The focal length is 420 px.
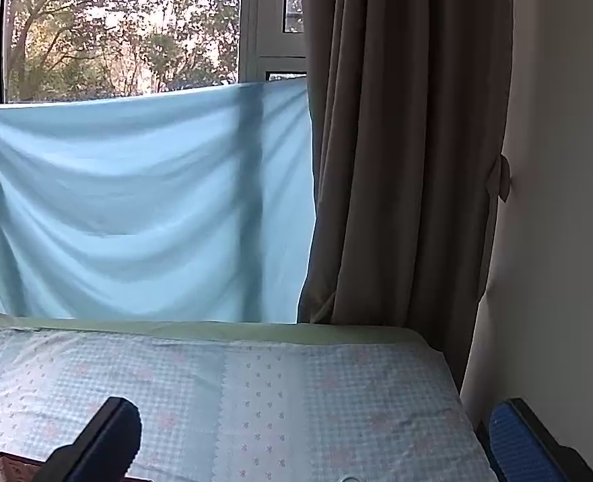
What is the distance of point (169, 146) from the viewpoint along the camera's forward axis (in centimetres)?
114.2

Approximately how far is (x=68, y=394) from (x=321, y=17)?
3.436 feet

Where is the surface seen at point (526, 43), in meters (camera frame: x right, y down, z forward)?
(0.537, -0.490, 0.791)

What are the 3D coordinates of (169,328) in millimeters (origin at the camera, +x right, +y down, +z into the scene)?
(-345, 231, 1057)

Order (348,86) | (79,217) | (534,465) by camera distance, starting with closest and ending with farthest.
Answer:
1. (534,465)
2. (348,86)
3. (79,217)

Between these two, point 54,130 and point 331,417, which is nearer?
point 331,417

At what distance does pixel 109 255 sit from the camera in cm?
124.9

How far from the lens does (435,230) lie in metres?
1.026

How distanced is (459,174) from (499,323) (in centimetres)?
39.4

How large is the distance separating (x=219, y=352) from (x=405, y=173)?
0.625 meters

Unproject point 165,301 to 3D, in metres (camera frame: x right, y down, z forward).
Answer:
(-0.437, 0.193, 1.311)

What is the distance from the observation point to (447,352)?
3.584ft

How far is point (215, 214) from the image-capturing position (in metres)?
1.215

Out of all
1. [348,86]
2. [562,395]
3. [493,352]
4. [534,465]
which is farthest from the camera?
[493,352]

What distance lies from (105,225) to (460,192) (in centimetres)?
104.7

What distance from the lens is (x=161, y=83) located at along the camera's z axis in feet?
3.645

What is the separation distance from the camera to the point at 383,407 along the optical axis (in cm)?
80.9

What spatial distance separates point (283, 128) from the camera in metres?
1.128

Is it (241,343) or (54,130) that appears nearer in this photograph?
(241,343)

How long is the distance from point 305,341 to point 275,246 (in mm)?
347

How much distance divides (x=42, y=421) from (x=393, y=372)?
817mm

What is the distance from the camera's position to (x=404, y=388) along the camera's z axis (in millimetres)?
859

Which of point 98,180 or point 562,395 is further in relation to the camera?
point 98,180
